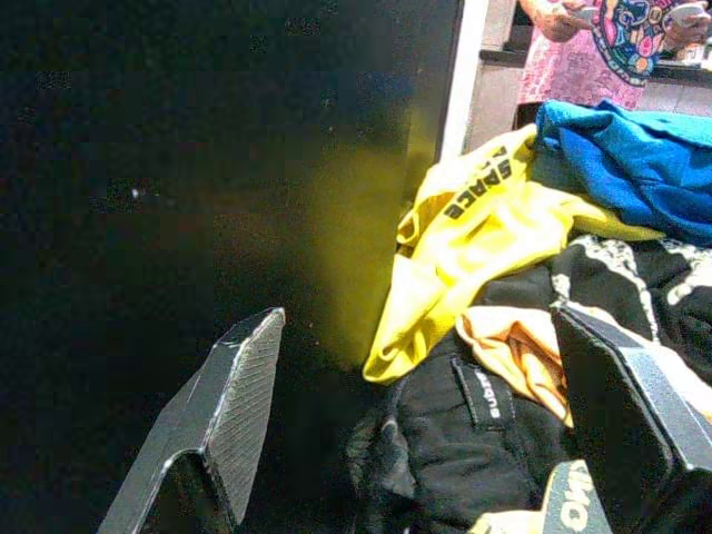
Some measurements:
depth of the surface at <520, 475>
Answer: 0.194 m
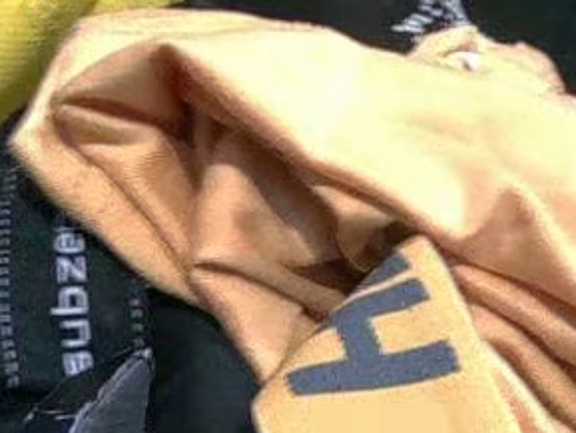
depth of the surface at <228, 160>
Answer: 0.122 m
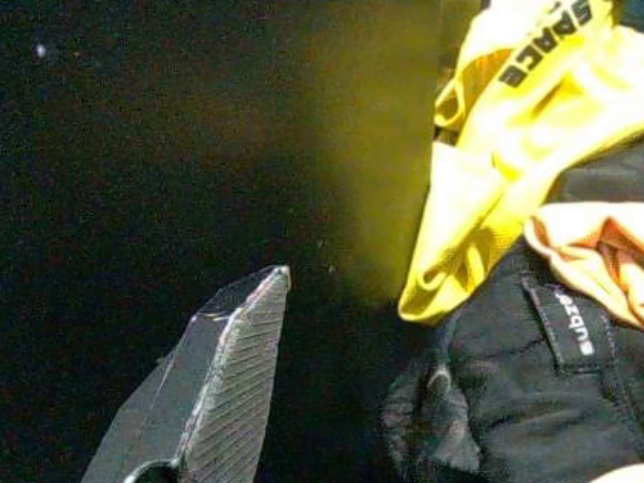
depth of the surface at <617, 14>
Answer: 0.338 m
